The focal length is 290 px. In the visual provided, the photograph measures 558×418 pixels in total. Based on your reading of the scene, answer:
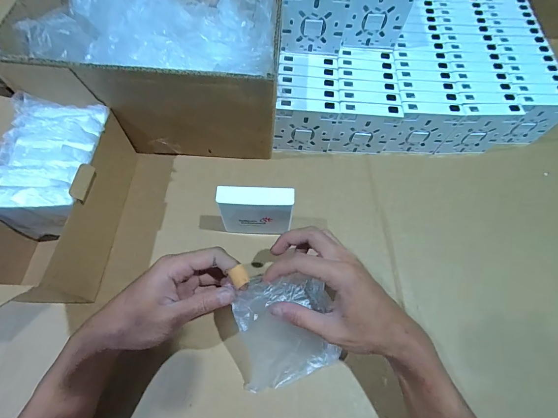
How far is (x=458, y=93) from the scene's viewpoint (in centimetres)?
40.7

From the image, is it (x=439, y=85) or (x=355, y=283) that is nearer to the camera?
(x=355, y=283)

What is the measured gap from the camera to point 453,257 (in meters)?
0.39

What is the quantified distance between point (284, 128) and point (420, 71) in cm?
22.0

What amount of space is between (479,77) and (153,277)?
0.51m

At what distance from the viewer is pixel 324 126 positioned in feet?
1.33

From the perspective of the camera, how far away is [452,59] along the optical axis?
0.44 m

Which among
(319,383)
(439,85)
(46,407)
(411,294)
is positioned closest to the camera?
(46,407)

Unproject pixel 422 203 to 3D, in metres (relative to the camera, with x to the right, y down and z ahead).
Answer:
(0.212, -0.008, 0.427)

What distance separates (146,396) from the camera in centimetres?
30.1

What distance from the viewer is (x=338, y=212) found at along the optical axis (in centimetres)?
41.2

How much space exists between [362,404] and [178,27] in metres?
0.57

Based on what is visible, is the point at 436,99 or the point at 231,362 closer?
the point at 231,362

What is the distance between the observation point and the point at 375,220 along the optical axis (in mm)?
411

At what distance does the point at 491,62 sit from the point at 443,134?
13.8 cm

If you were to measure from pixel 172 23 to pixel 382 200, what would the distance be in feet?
1.40

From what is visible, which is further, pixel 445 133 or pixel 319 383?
pixel 445 133

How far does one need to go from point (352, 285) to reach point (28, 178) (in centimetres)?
34.5

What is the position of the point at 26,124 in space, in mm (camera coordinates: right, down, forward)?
(-287, -96, 328)

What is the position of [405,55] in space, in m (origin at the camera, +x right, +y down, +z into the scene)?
(0.191, -0.233, 0.438)

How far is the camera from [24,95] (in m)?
0.33

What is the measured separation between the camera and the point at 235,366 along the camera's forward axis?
1.044ft

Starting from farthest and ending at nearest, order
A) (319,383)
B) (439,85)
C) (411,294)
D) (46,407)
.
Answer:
(439,85) → (411,294) → (319,383) → (46,407)
